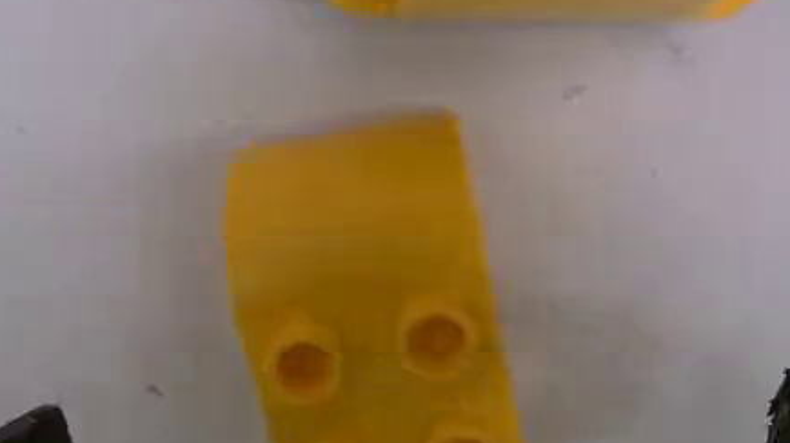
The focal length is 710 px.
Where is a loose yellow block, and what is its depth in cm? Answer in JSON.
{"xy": [375, 331], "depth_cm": 8.7}
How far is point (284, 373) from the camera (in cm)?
8.7
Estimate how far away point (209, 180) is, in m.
0.104
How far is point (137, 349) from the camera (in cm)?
10.9
